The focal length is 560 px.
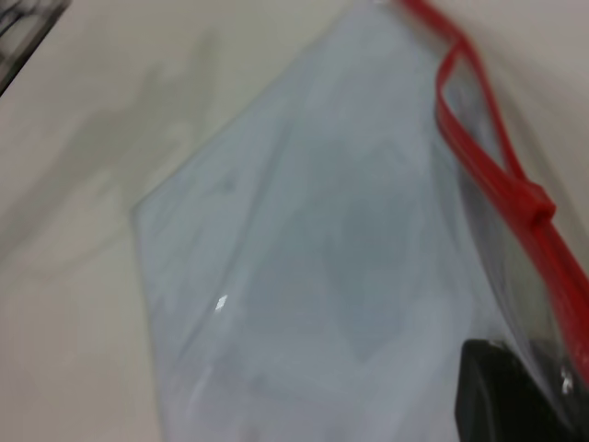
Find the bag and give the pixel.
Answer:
(323, 258)

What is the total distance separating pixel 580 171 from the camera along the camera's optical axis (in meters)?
0.206

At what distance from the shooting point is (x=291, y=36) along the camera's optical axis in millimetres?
363

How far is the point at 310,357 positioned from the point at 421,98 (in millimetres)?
120

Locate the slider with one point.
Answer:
(534, 198)

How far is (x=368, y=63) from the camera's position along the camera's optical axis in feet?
0.988

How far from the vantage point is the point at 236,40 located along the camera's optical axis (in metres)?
0.409

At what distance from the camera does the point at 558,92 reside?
225mm

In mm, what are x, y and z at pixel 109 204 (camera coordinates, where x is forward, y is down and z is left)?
(418, -16, 133)

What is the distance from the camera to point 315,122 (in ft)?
1.008

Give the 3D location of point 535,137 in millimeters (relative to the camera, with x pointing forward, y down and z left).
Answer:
(223, -35, -97)

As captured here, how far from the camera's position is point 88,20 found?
633 mm

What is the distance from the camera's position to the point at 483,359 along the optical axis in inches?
4.41

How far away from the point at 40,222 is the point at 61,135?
0.326 feet

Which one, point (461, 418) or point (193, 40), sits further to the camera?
point (193, 40)

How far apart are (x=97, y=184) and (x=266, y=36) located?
0.179 m

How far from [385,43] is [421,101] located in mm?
74

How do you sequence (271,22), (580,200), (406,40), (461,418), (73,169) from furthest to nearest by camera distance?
(73,169) → (271,22) → (406,40) → (580,200) → (461,418)

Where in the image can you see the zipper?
(487, 157)

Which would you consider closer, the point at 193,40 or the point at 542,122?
the point at 542,122
